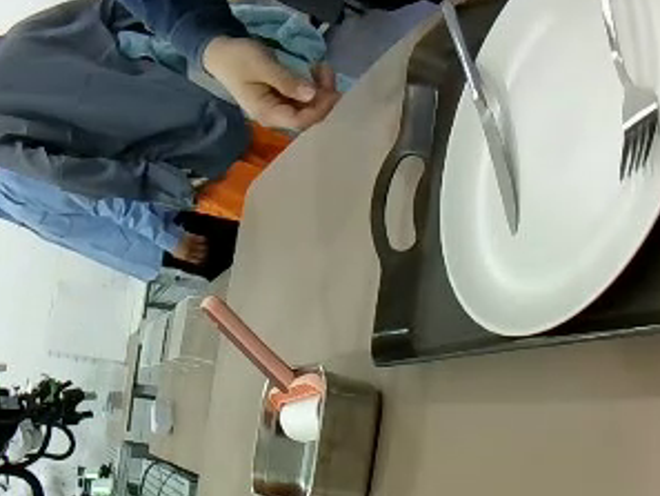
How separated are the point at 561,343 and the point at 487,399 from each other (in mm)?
92

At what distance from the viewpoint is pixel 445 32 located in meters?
0.67

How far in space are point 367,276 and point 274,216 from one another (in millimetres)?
392

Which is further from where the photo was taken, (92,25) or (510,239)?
(92,25)

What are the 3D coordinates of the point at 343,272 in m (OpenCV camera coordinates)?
(0.014, 0.024, 0.824)

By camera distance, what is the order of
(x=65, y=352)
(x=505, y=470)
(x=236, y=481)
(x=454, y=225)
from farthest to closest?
(x=65, y=352), (x=236, y=481), (x=454, y=225), (x=505, y=470)

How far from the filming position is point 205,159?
1973mm

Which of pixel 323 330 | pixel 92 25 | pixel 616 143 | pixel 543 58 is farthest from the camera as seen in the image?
pixel 92 25

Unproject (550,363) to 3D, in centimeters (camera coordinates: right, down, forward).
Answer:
(13.1, 6.6, 46.4)

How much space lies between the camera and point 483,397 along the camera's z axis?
0.52 meters

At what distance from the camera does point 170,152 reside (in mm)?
1942

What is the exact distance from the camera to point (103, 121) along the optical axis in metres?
1.86

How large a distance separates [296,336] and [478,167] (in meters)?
0.42

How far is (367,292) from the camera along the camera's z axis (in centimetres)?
75.4

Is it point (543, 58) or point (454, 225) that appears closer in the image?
point (543, 58)

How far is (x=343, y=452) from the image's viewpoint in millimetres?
630

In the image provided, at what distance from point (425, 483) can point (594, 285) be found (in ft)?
0.77

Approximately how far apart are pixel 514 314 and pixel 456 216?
11.8cm

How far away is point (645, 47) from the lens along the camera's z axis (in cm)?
41.4

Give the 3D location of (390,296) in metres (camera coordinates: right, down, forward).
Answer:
(0.050, 0.040, 0.667)

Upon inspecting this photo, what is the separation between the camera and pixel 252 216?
126.6 cm

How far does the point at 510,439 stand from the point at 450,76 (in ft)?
1.03

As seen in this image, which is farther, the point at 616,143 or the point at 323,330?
the point at 323,330
